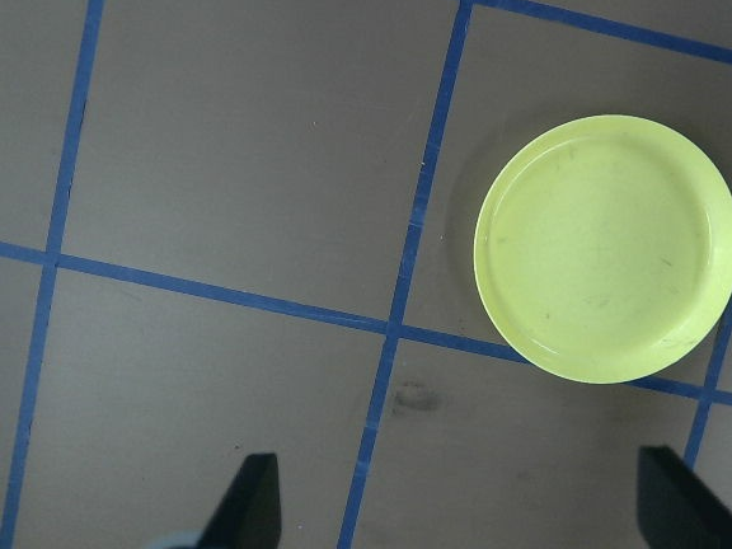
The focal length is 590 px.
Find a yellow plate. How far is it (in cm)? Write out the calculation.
Position in the image: (609, 249)
Opposite edges: (607, 116), (607, 383)
Apparent size = 383 − 116 = 267 px
True size ≈ 18.5 cm
Distance from the camera = focal length × true size ÷ apparent size = 590 × 18.5 ÷ 267 = 40.9 cm
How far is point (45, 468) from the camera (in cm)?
42.3
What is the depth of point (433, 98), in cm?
40.4
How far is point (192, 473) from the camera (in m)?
0.43
